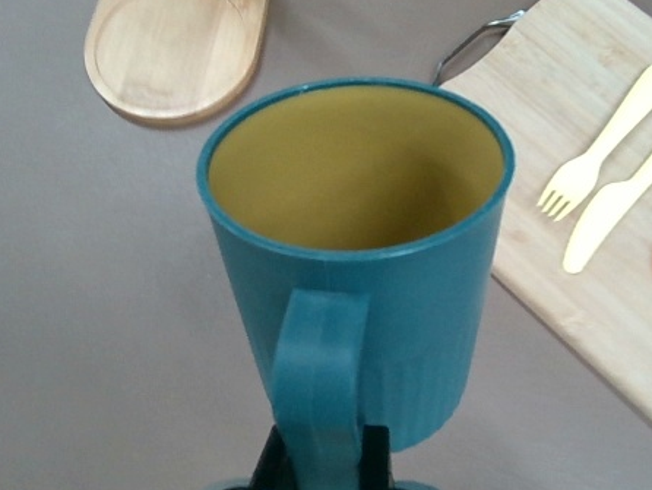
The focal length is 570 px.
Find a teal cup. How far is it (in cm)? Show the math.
Pixel: (354, 193)
Opposite edges: (327, 81), (438, 429)
Size in pixels = √((438 − 327)² + (429 − 81)²) = 365 px
True size ≈ 11.3 cm
Depth = focal length × true size / size in pixels = 570 × 11.3 / 365 = 17.6 cm
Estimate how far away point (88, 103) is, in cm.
44.2
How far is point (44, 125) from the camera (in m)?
0.44
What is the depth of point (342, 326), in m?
0.12
